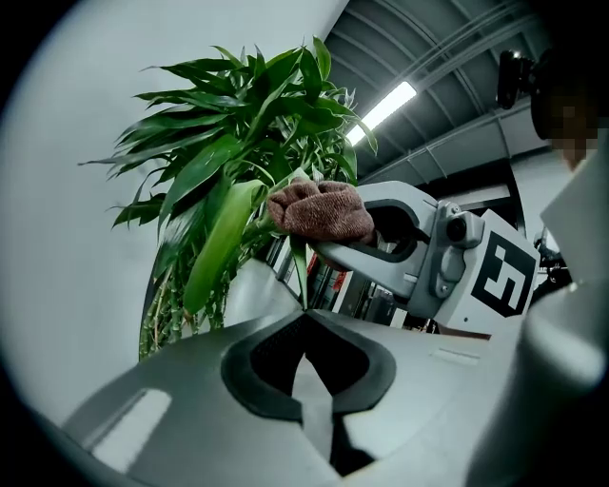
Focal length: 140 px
Given 200 in, is the spot at (379, 157) nearer the camera than that? Reply YES or NO. YES
Using depth, how far is the spot at (390, 259) from the spot at (265, 110)? Answer in a sentence. The Euclidean distance from the spot at (390, 259) to the spot at (265, 110) measures 13.7 in.
Depth estimate for the spot at (348, 262), please. Answer in a sentence. The distance from the camera to the spot at (348, 262) is 4.6 in.
Depth estimate for the spot at (176, 282), please. Answer in a sentence. Looking through the camera, the spot at (176, 282) is about 11.2 in away.
Say which is nearer to the lens: the spot at (393, 146) or the spot at (390, 259). Answer in a sentence. Comparing how far the spot at (393, 146) and the spot at (390, 259) are from the camera, the nearer is the spot at (390, 259).
